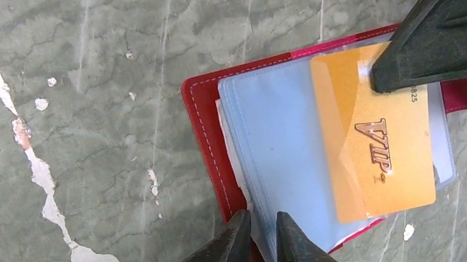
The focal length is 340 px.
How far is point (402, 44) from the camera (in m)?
0.149
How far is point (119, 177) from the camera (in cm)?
13.3
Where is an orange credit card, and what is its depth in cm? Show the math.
Location: (376, 133)
Edge pixels: (362, 47), (393, 212)
Size in the image = √((393 − 362)² + (212 − 47)²) = 168 px
Real size ≈ 8.4 cm
Distance from the camera = focal length × real size ÷ size in the image = 340 × 8.4 ÷ 168 = 17.0 cm
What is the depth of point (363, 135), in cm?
16.8
